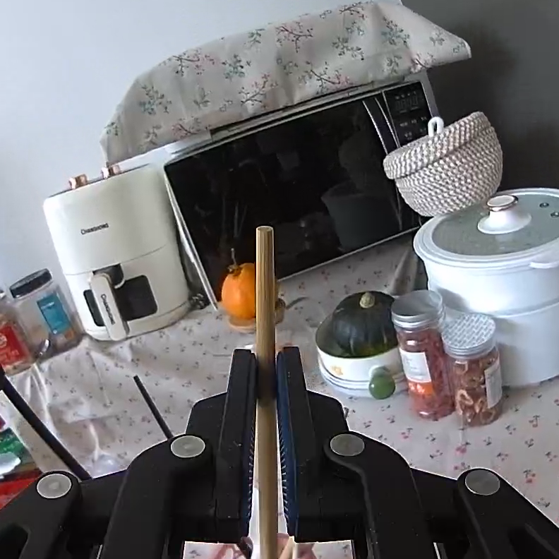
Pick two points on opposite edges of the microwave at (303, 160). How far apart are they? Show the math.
True size ≈ 25.7 cm
Edges: (285, 108), (339, 257)
Size in pixels = √((339 − 285)² + (257 − 108)²) = 158 px
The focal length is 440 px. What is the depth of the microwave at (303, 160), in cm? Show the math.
Distance from the camera = focal length × true size / size in pixels = 440 × 25.7 / 158 = 71.6 cm
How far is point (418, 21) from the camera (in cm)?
58.8
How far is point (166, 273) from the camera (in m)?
0.765
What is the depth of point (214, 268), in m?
0.690
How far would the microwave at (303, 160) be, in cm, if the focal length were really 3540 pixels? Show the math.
Distance from the camera = focal length × true size / size in pixels = 3540 × 25.7 / 158 = 575.8 cm
